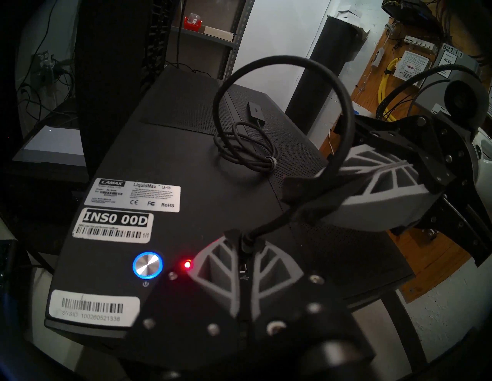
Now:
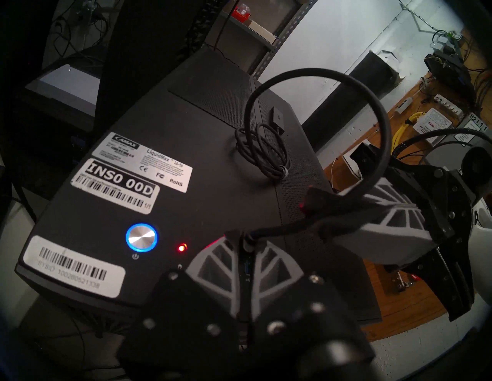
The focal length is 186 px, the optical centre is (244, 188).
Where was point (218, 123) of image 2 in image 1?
[197, 136]
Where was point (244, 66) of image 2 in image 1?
[213, 72]
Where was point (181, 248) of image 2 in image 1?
[186, 265]
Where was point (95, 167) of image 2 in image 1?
[90, 214]
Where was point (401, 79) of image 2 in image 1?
[367, 33]
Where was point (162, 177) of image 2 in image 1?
[153, 204]
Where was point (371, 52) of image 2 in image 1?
[329, 17]
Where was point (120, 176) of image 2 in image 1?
[114, 215]
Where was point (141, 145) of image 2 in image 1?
[127, 181]
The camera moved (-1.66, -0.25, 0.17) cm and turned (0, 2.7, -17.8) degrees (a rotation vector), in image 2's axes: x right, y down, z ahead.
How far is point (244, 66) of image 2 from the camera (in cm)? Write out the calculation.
Match in image 1: (213, 72)
Lens distortion: too large to triangulate
Depth by eye ≈ 142.3 cm
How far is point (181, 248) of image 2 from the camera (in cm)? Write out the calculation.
Match in image 1: (186, 265)
Lens distortion: small
Corrected for the turn = (186, 265) rotated by (0, -2.7, 17.8) degrees = (155, 243)
Parallax in x = 155 - 181 = -26 px
Pixels from centre = 155 - 244 = -89 px
Depth = (focal length · move right - pixels from centre · move ahead) / parallax = (186 · (-1.66) - (-89) · 0.17) / (-26) = (-308.76 - (-15.13)) / (-26) = -293.63 / (-26) = 11.3 cm
